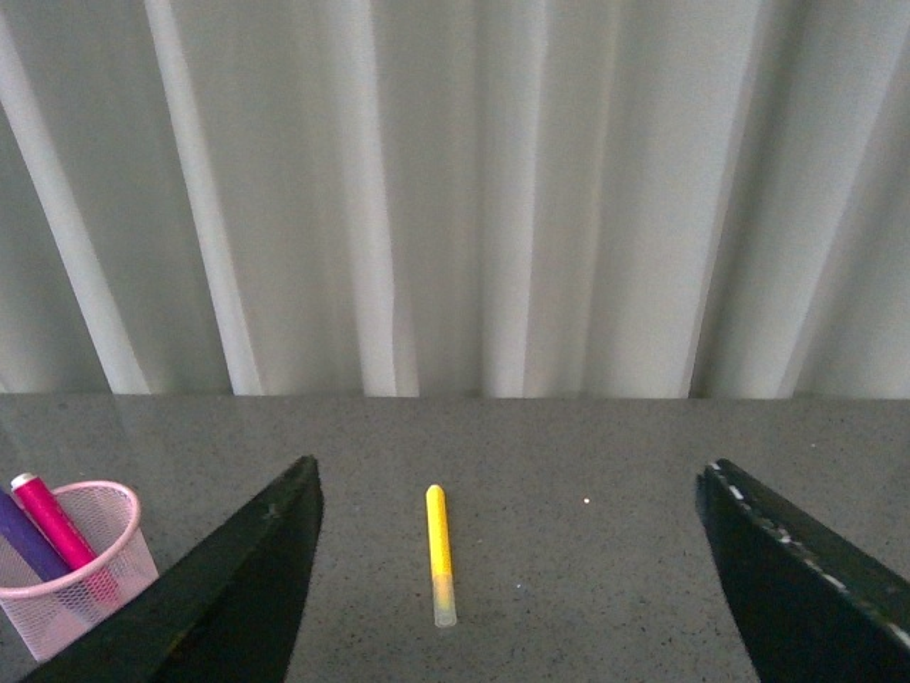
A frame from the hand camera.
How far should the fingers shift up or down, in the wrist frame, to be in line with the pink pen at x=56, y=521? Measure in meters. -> down 0.202 m
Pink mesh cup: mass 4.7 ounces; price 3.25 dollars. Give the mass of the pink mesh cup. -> The pink mesh cup has a mass of 4.7 ounces.
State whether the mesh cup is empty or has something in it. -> The mesh cup has something in it.
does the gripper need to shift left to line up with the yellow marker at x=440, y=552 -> yes
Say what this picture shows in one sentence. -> A gripper's two dark fingers are open over a grey speckled surface with a yellow marker-like stick on it, beside a pink mesh cup of markers and in front of a pale curtain.
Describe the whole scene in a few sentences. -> A yellow marker-like stick with a pale end lies on a dark grey speckled surface, between two dark gripper fingers that reach in from the bottom corners. On the left is a pink mesh cup holding a pink and a purple marker-like object. A light grey curtain hangs in folds across the background.
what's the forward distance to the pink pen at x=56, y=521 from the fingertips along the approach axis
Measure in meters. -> about 0.175 m
